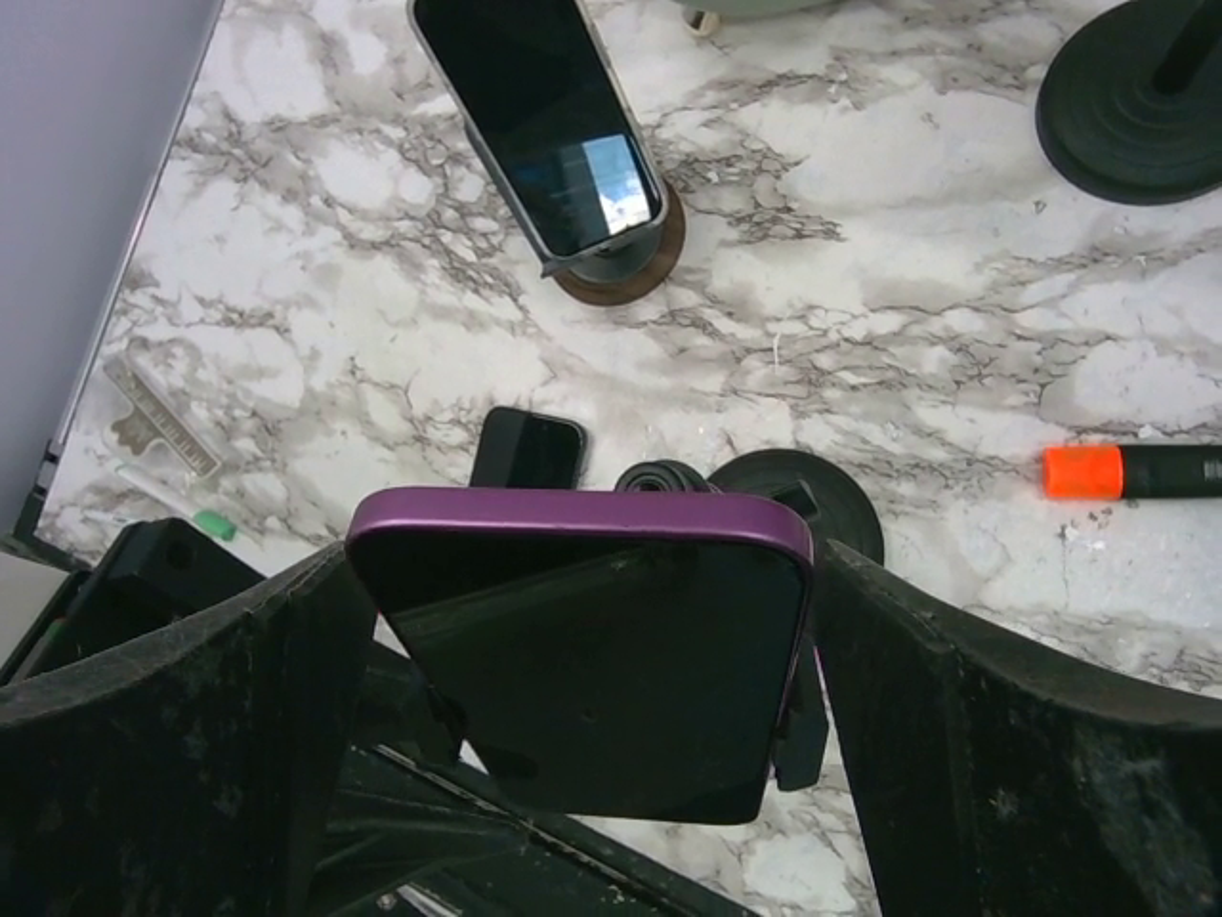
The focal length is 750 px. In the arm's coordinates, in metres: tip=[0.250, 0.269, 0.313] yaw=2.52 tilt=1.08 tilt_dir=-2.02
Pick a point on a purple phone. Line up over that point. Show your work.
Purple phone: at (604, 635)
Going straight down, the gripper lands at: (587, 562)
Gap right in the image ≈ 0.004 m
Gap up in the image ≈ -0.013 m
Image right, in the arm's axes = (cos(yaw), sin(yaw)) = (cos(2.52), sin(2.52)) = (-0.813, 0.582)
Image up, in the arm's axes = (-sin(yaw), cos(yaw)) = (-0.582, -0.813)
Move = gap right · image right + gap up · image up = 0.004 · (-0.813, 0.582) + (-0.013) · (-0.582, -0.813) = (0.004, 0.013) m
Goal = tip + move = (0.250, 0.269) + (0.004, 0.013) = (0.254, 0.282) m
Distance to move = √(0.004² + 0.013²) = 0.014 m
Lined up to begin with (within 0.02 m)? 0.014 < 0.02, so yes
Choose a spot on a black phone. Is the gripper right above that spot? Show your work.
Black phone: at (527, 449)
Going straight down, the gripper lands at: (587, 562)
Gap right in the image ≈ -0.144 m
Gap up in the image ≈ 0.089 m
Image right, in the arm's axes = (cos(yaw), sin(yaw)) = (cos(2.52), sin(2.52)) = (-0.813, 0.582)
Image up, in the arm's axes = (-sin(yaw), cos(yaw)) = (-0.582, -0.813)
Move = gap right · image right + gap up · image up = -0.144 · (-0.813, 0.582) + 0.089 · (-0.582, -0.813) = (0.065, -0.156) m
Goal = tip + move = (0.250, 0.269) + (0.065, -0.156) = (0.315, 0.113) m
Distance to move = √(0.065² + (-0.156)²) = 0.169 m
Lined up (within 0.02 m)? 0.169 ≥ 0.02, so no
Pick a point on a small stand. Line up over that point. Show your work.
Small stand: at (1131, 94)
Going straight down, the gripper lands at: (587, 562)
Gap right in the image ≈ 0.202 m
Gap up in the image ≈ 0.247 m
Image right, in the arm's axes = (cos(yaw), sin(yaw)) = (cos(2.52), sin(2.52)) = (-0.813, 0.582)
Image up, in the arm's axes = (-sin(yaw), cos(yaw)) = (-0.582, -0.813)
Move = gap right · image right + gap up · image up = 0.202 · (-0.813, 0.582) + 0.247 · (-0.582, -0.813) = (-0.308, -0.083) m
Goal = tip + move = (0.250, 0.269) + (-0.308, -0.083) = (-0.058, 0.186) m
Distance to move = √((-0.308)² + (-0.083)²) = 0.319 m
Lined up to begin with (within 0.02 m)? 0.319 ≥ 0.02, so no
